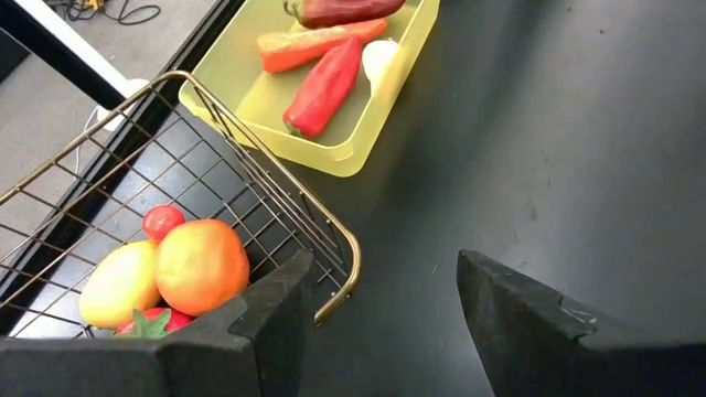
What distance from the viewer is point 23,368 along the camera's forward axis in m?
0.035

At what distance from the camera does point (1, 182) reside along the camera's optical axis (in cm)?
163.3

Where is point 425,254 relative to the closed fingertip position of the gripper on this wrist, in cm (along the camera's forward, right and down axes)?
(19.2, 4.8, 2.5)

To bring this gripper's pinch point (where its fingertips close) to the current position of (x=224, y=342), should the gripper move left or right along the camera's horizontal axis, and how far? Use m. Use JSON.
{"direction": "left", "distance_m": 0.031}

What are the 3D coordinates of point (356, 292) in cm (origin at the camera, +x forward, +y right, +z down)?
(29.9, 0.1, 7.6)

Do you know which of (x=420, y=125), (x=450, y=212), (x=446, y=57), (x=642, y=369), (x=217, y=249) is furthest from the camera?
(x=446, y=57)

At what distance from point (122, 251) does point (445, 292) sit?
269 millimetres

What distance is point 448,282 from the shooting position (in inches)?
11.36

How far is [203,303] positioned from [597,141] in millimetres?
355

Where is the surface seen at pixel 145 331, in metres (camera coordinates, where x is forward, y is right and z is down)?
(0.252, -0.150, 0.092)

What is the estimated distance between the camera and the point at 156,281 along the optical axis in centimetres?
29.2

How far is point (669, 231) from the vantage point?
0.898 ft

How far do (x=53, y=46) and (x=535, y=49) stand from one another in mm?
1754

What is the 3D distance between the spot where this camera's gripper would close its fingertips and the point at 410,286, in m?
0.193

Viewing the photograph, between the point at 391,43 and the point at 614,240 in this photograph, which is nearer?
the point at 614,240

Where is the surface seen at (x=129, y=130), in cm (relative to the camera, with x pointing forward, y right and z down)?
(40.4, -25.8, -8.1)

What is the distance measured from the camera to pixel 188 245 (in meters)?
0.267

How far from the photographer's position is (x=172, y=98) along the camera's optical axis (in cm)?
43.2

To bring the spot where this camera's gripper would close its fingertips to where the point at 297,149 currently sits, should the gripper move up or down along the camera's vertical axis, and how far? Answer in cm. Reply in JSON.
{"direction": "up", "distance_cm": 6.5}

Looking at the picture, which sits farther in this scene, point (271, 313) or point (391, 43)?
point (391, 43)

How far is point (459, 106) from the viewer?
13.96 inches

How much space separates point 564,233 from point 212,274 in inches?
10.93

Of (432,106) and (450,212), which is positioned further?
(432,106)

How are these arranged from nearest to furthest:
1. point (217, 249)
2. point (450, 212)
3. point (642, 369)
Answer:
point (642, 369), point (217, 249), point (450, 212)

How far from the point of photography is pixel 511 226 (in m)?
0.297

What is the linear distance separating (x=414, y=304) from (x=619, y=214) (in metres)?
0.181

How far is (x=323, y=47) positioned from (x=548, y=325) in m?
0.383
